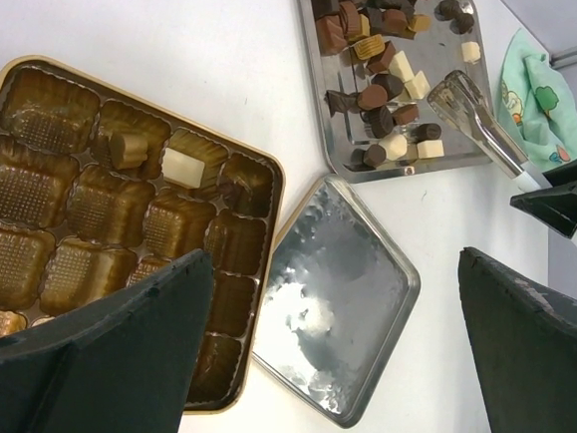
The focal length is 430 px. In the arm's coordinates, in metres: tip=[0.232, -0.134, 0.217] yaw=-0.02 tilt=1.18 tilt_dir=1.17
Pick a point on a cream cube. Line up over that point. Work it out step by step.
Cream cube: pixel (182, 167)
Where the gripper would land: (139, 264)
Gap right in the picture ≈ 0.018 m
Gap up in the picture ≈ 0.067 m
Picture right, in the arm's axes = (cos(yaw), sin(yaw)) = (cos(-0.02), sin(-0.02)) = (1.000, -0.020)
Picture up, in the arm's axes = (-sin(yaw), cos(yaw)) = (0.020, 1.000)
Move = gap right × picture right + gap up × picture up = 0.018 × (1.000, -0.020) + 0.067 × (0.020, 1.000) = (0.019, 0.067) m
New position = tip + move = (0.232, -0.134) + (0.019, 0.067) = (0.251, -0.067) m
Length of the move = √(0.019² + 0.067²) = 0.070 m
Lined up already (within 0.02 m)? 0.070 ≥ 0.02, so no
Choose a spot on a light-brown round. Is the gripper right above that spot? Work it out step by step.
Light-brown round: pixel (128, 150)
Where the gripper would land: (139, 264)
Gap right in the picture ≈ -0.020 m
Gap up in the picture ≈ 0.073 m
Picture right, in the arm's axes = (cos(yaw), sin(yaw)) = (cos(-0.02), sin(-0.02)) = (1.000, -0.020)
Picture up, in the arm's axes = (-sin(yaw), cos(yaw)) = (0.020, 1.000)
Move = gap right × picture right + gap up × picture up = -0.020 × (1.000, -0.020) + 0.073 × (0.020, 1.000) = (-0.019, 0.073) m
New position = tip + move = (0.232, -0.134) + (-0.019, 0.073) = (0.213, -0.061) m
Length of the move = √((-0.019)² + 0.073²) = 0.075 m
Lined up (within 0.02 m)? 0.075 ≥ 0.02, so no
